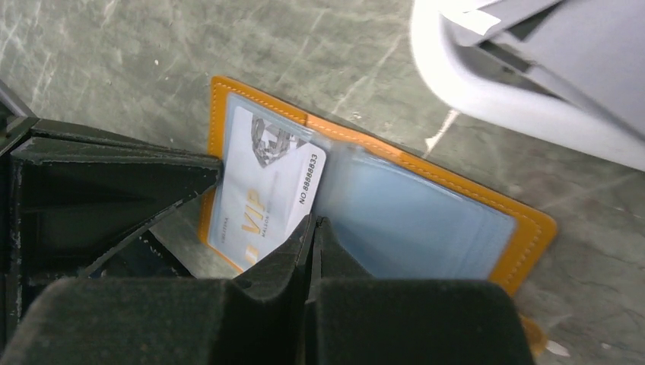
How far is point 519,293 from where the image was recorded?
0.415ft

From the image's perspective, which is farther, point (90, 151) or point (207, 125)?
point (207, 125)

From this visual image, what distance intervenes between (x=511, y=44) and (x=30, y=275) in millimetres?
198

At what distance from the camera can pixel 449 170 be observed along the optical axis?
126 mm

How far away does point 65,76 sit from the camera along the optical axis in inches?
9.23

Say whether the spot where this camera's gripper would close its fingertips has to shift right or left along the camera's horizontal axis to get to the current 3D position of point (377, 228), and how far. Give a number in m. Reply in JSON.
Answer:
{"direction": "right", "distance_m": 0.027}

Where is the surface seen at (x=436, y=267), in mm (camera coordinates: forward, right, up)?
(136, 45, -36)

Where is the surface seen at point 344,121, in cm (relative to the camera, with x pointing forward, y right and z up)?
(14.1, 0.7, 2.5)

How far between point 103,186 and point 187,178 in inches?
1.41

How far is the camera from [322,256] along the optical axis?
0.094m

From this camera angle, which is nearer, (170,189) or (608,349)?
(608,349)

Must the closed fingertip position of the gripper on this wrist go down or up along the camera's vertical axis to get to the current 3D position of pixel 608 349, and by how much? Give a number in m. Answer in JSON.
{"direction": "down", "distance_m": 0.042}

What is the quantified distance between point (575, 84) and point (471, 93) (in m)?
0.020

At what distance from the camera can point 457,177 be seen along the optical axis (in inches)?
4.89

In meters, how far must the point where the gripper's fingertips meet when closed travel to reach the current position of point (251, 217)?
0.045

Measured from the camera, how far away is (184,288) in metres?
0.033

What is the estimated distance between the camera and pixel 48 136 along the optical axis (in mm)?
143

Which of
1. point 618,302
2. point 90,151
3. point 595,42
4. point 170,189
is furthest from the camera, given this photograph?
point 170,189

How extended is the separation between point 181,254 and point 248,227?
0.080m

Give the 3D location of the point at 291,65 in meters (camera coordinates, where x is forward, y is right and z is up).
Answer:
(0.145, -0.016, 0.051)

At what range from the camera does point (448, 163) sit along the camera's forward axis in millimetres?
126

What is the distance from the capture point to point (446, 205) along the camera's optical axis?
0.420 ft

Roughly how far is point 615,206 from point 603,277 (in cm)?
2.6

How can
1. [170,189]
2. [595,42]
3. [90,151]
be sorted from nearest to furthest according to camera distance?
[595,42], [90,151], [170,189]

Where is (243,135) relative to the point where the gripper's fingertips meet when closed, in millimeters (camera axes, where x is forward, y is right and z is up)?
(17, -37, 41)

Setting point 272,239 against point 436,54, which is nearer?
point 436,54

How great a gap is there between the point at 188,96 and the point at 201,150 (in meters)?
0.030
